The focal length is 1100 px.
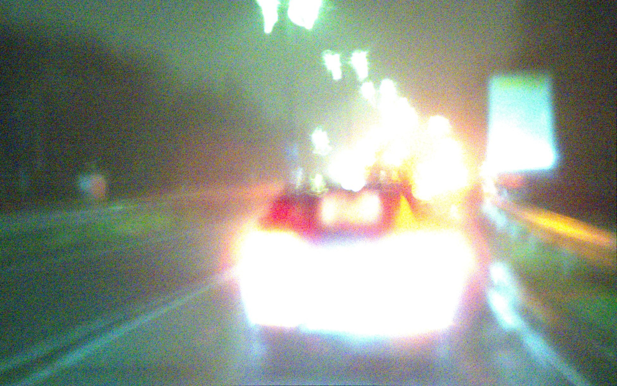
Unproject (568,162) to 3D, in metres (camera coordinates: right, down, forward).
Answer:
(9.41, -0.96, 39.60)

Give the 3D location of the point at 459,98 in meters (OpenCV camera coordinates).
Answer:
(5.58, -3.27, 40.16)

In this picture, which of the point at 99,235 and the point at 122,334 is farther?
the point at 99,235

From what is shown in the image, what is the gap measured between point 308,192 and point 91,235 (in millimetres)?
17319

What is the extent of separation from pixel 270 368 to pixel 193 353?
5.63ft

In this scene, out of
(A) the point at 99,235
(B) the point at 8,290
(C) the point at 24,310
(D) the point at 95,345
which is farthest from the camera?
(A) the point at 99,235

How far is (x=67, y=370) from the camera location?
348 inches

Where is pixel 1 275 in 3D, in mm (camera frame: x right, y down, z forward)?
(-4683, 1317, 16930)

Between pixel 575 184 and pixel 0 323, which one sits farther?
pixel 575 184

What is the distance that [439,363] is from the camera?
797cm

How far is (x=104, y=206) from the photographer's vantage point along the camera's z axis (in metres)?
58.9

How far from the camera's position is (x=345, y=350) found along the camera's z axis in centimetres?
800

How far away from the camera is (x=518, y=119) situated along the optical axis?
131 ft

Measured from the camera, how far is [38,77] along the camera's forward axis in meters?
55.9

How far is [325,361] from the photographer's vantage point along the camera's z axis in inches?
314

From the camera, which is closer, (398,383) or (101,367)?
(398,383)

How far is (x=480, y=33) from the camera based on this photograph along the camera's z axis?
3976 centimetres

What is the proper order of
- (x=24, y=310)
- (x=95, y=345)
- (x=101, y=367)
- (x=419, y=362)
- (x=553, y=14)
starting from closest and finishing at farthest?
(x=419, y=362) < (x=101, y=367) < (x=95, y=345) < (x=24, y=310) < (x=553, y=14)

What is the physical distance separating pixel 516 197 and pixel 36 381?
33.1m

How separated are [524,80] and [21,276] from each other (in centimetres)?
2618

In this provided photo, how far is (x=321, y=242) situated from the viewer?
8.08 meters

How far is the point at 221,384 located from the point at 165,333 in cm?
297

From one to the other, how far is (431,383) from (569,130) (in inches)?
1295
